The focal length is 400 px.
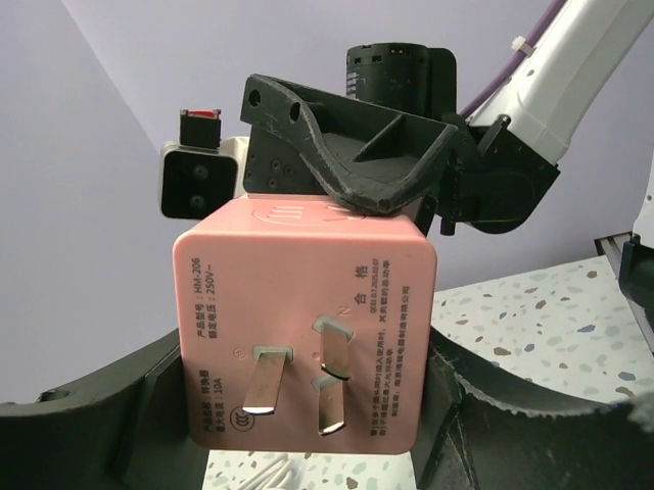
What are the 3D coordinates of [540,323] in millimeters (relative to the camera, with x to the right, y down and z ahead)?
(292, 106, 558)

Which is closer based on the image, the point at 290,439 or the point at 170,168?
the point at 290,439

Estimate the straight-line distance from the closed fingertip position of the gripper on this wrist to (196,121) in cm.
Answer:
14.6

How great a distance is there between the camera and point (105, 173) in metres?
0.738

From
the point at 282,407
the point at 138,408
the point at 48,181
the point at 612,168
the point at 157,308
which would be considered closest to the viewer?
the point at 138,408

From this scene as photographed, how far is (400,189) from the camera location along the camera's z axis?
4.43 inches

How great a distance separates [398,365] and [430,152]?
78 mm

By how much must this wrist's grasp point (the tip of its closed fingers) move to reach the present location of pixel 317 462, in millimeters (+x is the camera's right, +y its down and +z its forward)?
(-13, 259, 373)

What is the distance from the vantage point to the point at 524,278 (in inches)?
26.24

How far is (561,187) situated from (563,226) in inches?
2.68

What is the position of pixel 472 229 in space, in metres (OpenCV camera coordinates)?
(0.249, -0.034, 0.712)

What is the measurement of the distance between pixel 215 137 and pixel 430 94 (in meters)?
0.138

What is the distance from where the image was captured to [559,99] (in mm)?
263

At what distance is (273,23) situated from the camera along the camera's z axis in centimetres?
66.1

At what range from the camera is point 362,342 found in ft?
0.304

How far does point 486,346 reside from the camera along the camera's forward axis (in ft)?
1.862

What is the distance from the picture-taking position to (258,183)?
0.691 ft

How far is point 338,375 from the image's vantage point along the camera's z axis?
0.282 feet

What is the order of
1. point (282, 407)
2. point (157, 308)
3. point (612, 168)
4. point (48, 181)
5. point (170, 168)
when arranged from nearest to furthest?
1. point (282, 407)
2. point (170, 168)
3. point (612, 168)
4. point (48, 181)
5. point (157, 308)

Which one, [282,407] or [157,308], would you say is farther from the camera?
[157,308]

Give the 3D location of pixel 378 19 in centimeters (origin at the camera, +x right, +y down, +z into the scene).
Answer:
(7.0, -35.3, 61.1)

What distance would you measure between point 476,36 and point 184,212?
21.42 inches

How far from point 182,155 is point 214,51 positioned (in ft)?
1.931

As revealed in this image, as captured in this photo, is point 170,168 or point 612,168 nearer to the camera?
point 170,168

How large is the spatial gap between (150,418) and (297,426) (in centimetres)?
3.5

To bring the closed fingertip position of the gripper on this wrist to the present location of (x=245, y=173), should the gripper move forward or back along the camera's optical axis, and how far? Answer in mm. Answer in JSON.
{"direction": "forward", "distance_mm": 65}

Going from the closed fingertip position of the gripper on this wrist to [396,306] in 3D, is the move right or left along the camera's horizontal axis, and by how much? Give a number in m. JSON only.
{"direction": "right", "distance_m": 0.023}
